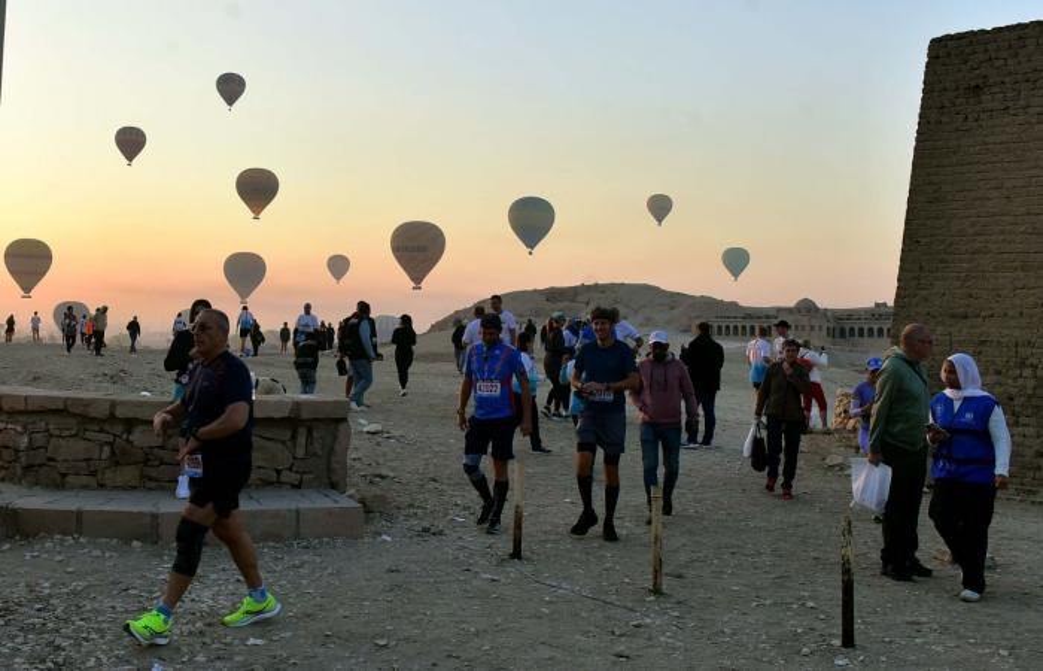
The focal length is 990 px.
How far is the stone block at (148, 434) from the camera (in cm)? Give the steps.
Endpoints: (129, 436), (163, 438)
True size ≈ 28.4 cm
Apparent size = sqrt((163 - 129)^2 + (438 - 436)^2) = 34 px
Depth = focal length * true size / apparent size = 990 * 28.4 / 34 = 826.9 cm
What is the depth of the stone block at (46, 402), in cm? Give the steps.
Endpoints: (27, 401), (65, 401)
True size ≈ 30.8 cm
Apparent size = 65 - 27 = 38 px
Depth = focal length * true size / apparent size = 990 * 30.8 / 38 = 802.4 cm
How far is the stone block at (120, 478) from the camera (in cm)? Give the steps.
Endpoints: (99, 478), (140, 476)
True size ≈ 33.9 cm
Apparent size = sqrt((140 - 99)^2 + (478 - 476)^2) = 41 px
Depth = focal length * true size / apparent size = 990 * 33.9 / 41 = 818.6 cm
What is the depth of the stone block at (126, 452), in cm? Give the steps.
Endpoints: (112, 452), (142, 452)
True size ≈ 24.9 cm
Apparent size = 142 - 112 = 30 px
Depth = focal length * true size / apparent size = 990 * 24.9 / 30 = 821.7 cm
